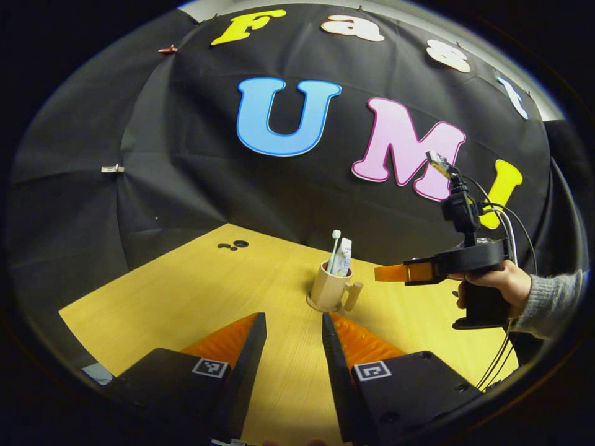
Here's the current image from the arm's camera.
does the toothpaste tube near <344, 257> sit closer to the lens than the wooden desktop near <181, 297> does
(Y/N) N
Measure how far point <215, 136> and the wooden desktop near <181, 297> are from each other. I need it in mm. about 578 millimeters
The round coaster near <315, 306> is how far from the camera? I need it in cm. about 43.1 centimeters
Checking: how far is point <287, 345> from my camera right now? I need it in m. about 0.298 meters
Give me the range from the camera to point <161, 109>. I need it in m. about 0.519 meters
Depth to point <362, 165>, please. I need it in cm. about 54.5 centimeters
